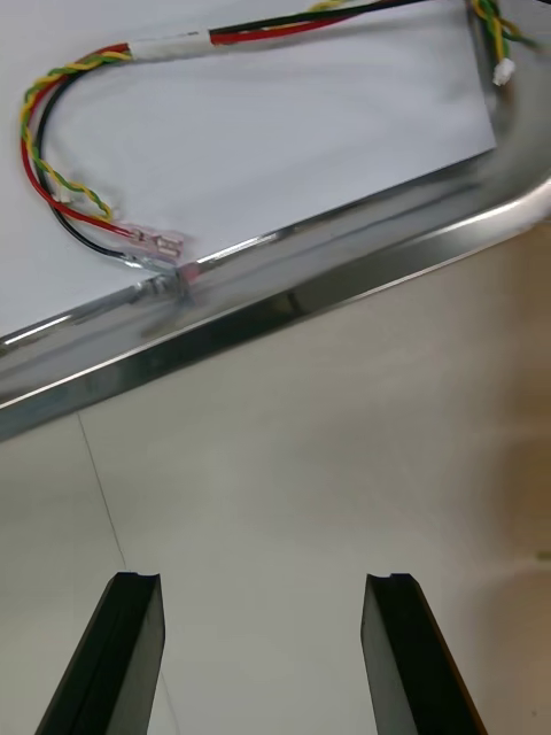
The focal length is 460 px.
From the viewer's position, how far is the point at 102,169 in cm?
14.3

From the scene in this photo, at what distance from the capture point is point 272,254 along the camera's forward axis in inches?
6.20

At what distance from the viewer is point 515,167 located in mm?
155

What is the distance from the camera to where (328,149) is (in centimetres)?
14.8

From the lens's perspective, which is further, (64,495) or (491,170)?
(64,495)

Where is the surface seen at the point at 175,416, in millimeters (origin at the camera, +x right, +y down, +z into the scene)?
(-35, 19, 174)

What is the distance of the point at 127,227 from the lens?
148 mm

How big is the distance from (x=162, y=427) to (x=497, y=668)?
22.2cm

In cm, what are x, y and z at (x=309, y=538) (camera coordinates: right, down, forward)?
(1.9, 7.4, 19.6)

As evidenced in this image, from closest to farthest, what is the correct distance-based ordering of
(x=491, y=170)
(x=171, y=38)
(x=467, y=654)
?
1. (x=171, y=38)
2. (x=491, y=170)
3. (x=467, y=654)

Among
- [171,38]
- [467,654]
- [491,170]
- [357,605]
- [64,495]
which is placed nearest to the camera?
[171,38]

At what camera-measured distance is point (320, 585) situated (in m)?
0.203

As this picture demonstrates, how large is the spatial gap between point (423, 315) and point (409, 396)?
33 mm

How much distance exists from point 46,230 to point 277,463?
12.0 centimetres

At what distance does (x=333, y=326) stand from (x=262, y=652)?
0.160 m

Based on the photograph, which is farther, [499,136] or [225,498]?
[225,498]

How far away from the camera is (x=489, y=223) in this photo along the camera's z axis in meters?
0.133

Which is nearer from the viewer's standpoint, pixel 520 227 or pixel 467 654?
pixel 520 227

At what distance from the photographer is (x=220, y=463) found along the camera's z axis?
183 mm

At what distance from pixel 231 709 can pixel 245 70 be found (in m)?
0.276

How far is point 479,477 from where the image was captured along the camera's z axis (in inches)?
7.79

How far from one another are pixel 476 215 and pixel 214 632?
202 mm

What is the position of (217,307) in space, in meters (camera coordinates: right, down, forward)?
(-0.015, -0.018, 0.138)
